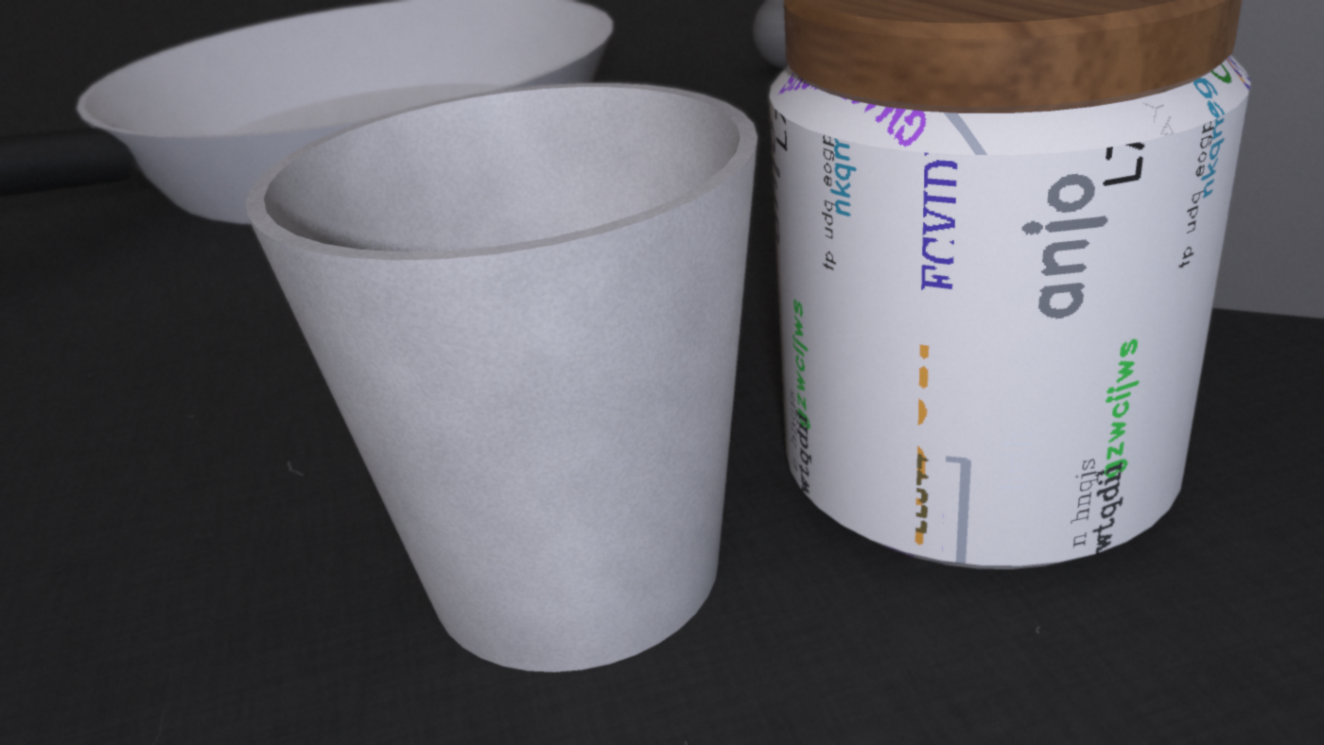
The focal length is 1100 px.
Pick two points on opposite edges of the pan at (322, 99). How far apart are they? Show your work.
True size ≈ 26.5 cm
Edge pixels: (34, 192), (601, 10)
Size in the image = √((601 - 34)² + (192 - 10)²) = 595 px
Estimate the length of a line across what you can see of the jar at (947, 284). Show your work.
True size ≈ 8.3 cm
Edge pixels: (778, 284), (1215, 284)
Size in the image = 1215 - 778 = 437 px
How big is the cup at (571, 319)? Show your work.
True size ≈ 11.7 cm
Edge pixels: (465, 96), (705, 600)
Size in the image = √((705 - 465)² + (600 - 96)²) = 558 px
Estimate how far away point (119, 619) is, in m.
0.243
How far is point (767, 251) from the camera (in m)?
0.380
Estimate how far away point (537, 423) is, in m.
0.177
